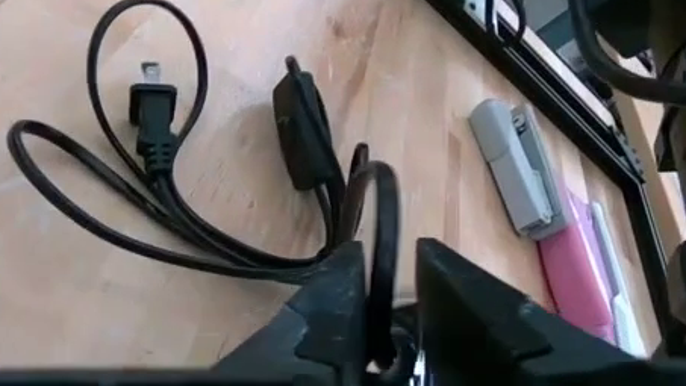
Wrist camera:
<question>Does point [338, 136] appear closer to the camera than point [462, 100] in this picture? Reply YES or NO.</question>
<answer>YES</answer>
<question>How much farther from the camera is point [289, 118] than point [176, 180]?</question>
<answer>about 36 millimetres</answer>
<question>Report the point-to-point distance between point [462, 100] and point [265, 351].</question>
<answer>about 404 millimetres</answer>
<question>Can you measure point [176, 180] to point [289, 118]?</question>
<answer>about 66 millimetres</answer>
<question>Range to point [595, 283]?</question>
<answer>about 364 millimetres</answer>
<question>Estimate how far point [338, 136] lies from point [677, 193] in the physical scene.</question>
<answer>about 616 millimetres</answer>
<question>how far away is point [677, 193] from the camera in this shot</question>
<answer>about 691 millimetres</answer>
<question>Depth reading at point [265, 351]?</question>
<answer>about 61 millimetres</answer>
